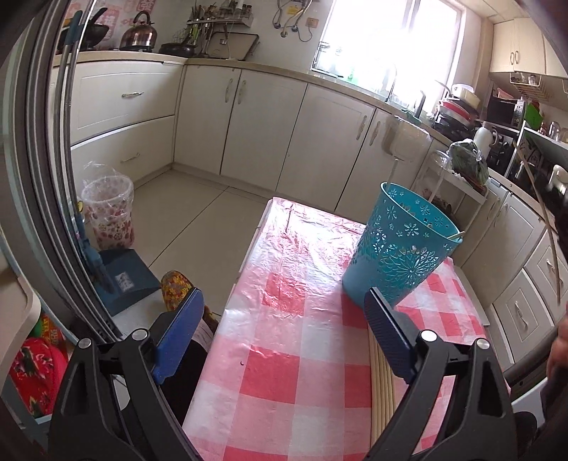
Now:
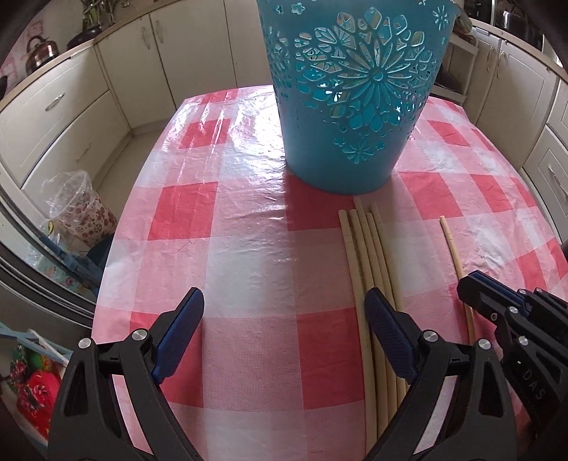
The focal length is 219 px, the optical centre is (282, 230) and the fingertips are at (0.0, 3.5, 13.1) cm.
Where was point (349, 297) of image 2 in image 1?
[368, 361]
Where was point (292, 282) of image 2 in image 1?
[343, 349]
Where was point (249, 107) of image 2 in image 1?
[321, 233]
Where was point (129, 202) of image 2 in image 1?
[246, 272]
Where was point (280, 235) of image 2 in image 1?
[339, 325]
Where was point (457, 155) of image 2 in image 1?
[435, 299]
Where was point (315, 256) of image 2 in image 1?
[354, 340]
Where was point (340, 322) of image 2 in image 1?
[363, 371]
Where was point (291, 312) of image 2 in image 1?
[342, 363]
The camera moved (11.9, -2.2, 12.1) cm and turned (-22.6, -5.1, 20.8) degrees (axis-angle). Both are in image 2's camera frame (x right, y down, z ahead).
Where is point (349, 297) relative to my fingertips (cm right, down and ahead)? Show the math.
Same point in image 1: (368, 361)
Lens distortion: too large to triangulate
Depth by eye ≈ 12.3 cm
Right of the camera ≈ 4.0 cm
Down from the camera ≈ 4.0 cm
Offset = (right, down, depth) - fingertips = (4.0, 4.0, 12.3) - (0.0, 3.5, 13.1) = (4.0, 0.5, -0.8) cm
Between the fingers? maybe
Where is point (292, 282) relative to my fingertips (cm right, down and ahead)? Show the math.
Same point in image 1: (343, 349)
Lens distortion: too large to triangulate
Depth by eye ≈ 13.0 cm
Right of the camera = (x - centre x) · depth / focal length = (292 - 282) · 13.0 / 219 = 0.6 cm
Down from the camera = (y - centre y) · depth / focal length = (282 - 230) · 13.0 / 219 = 3.1 cm
Offset = (right, down, depth) - fingertips = (0.6, 3.1, 13.0) - (0.0, 3.5, 13.1) = (0.6, -0.4, -0.1) cm
Between the fingers? yes
